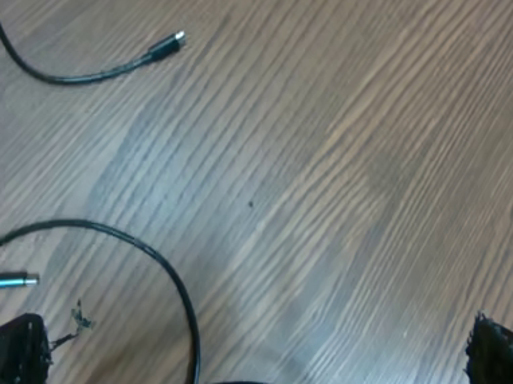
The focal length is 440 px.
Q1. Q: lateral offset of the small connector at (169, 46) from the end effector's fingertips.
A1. Looks like 7.1 cm left.

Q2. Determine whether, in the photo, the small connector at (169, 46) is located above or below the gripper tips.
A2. In the photo, the small connector at (169, 46) is above the gripper tips.

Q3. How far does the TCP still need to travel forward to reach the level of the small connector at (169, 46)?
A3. 26.7 cm in the pointing direction.

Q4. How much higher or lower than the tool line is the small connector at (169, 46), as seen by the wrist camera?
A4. The small connector at (169, 46) is 2.2 cm up.

